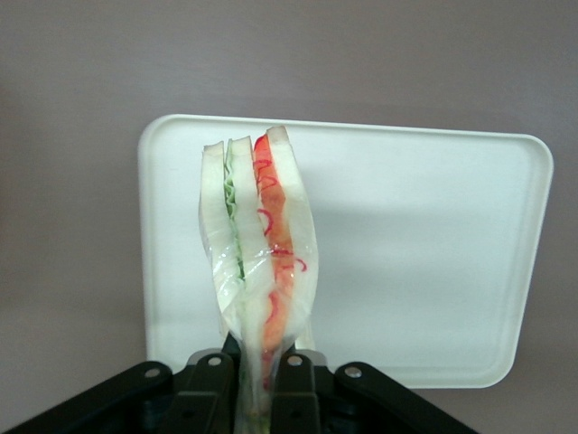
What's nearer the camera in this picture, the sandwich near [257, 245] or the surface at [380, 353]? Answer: the sandwich near [257, 245]
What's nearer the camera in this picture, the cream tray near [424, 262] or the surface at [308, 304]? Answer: the surface at [308, 304]
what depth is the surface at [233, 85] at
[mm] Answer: about 307mm
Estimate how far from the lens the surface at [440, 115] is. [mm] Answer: about 322mm
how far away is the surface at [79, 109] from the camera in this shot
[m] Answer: about 0.304m
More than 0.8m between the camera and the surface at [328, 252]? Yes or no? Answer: no
